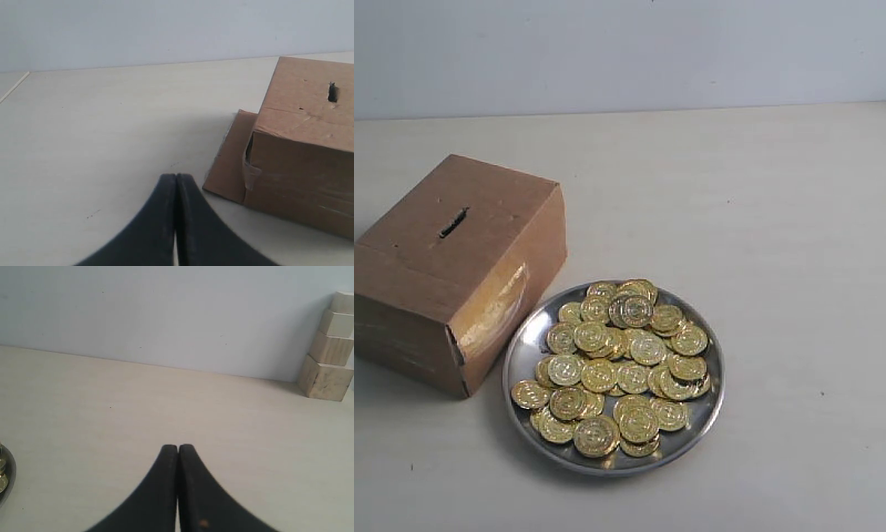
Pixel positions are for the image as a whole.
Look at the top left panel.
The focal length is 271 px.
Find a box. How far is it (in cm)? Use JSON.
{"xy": [301, 150], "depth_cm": 25.2}
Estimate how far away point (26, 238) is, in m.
0.307
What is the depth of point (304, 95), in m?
0.309
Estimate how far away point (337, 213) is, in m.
0.275
